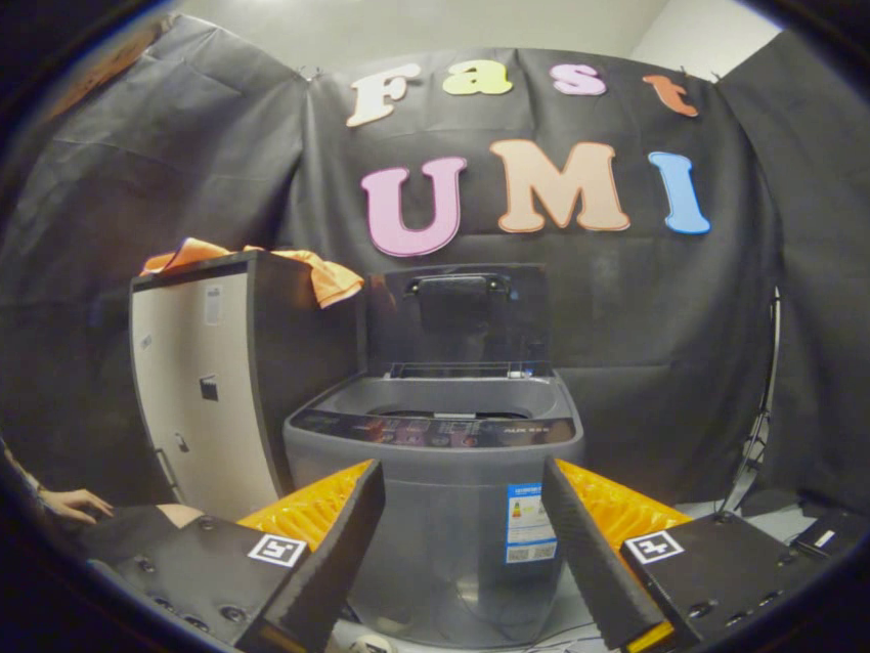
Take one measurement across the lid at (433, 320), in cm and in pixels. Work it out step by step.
Physical span ≈ 34.8 cm
Opposite edges: (367, 322), (548, 319)
Span in the image = √((548 - 367)² + (322 - 319)²) = 181 px
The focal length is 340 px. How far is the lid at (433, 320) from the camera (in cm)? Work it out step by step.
Distance from the camera = focal length · physical span / span in the image = 340 · 34.8 / 181 = 65.4 cm
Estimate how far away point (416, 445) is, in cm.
33.5
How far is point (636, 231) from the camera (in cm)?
74.1
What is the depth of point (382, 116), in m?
0.795
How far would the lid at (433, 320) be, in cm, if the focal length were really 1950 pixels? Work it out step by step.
Distance from the camera = focal length · physical span / span in the image = 1950 · 34.8 / 181 = 374.9 cm
